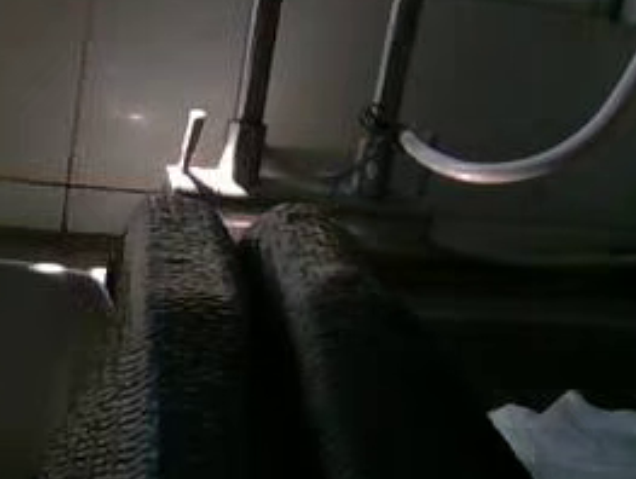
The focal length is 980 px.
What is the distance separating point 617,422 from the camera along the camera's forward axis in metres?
0.394

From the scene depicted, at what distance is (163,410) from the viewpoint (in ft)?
0.211

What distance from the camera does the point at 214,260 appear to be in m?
0.083

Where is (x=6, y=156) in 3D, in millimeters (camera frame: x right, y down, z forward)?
(-201, -53, 612)

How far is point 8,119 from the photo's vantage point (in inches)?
23.83

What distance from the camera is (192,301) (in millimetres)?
76

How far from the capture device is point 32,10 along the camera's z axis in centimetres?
59.1

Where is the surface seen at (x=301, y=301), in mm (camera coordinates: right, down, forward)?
(-1, 5, 78)

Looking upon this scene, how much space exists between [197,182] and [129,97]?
12.2 cm

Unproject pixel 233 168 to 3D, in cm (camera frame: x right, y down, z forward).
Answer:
(-4.8, -4.1, 55.5)

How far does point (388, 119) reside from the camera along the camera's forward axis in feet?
1.905

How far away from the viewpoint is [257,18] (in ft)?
1.769

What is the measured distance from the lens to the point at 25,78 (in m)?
0.602
